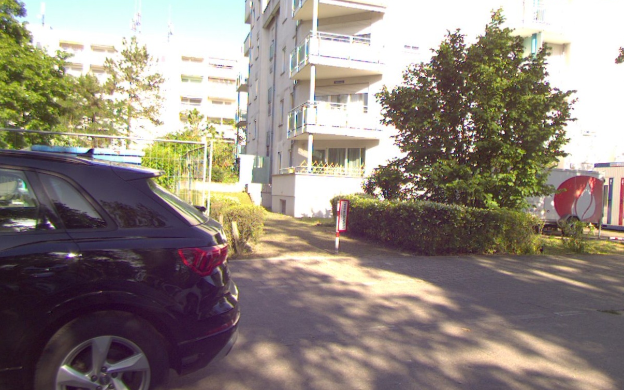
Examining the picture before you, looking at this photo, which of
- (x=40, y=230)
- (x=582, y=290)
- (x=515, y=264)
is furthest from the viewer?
(x=515, y=264)

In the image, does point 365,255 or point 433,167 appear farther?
point 433,167

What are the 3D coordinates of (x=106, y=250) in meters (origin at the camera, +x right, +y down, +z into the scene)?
(-1.12, 0.29, 2.79)

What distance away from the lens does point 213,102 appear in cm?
7453

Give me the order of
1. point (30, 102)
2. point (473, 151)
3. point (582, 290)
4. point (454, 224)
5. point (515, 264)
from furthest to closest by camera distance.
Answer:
point (30, 102)
point (473, 151)
point (454, 224)
point (515, 264)
point (582, 290)

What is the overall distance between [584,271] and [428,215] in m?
2.93

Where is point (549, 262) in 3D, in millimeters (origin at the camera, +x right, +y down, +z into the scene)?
(4561, 1238, 9731)

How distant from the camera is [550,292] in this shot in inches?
289

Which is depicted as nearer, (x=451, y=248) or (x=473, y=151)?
(x=451, y=248)

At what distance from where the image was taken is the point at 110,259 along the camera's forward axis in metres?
2.79

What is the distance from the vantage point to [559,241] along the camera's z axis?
39.3 feet

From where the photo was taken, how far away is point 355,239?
12.1 meters

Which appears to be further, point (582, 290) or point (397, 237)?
point (397, 237)

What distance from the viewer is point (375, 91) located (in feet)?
43.6

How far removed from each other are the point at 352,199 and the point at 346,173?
8009 mm

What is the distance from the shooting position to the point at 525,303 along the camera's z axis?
21.4 ft

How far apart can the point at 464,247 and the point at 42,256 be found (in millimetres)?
9545

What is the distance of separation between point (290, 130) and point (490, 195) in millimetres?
11827

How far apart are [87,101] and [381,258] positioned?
44440mm

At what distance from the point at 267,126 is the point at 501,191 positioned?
22.4m

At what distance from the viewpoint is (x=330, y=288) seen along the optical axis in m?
6.77

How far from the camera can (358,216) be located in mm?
12900

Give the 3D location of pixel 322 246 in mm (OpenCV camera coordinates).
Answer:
(233, 998, 10318)
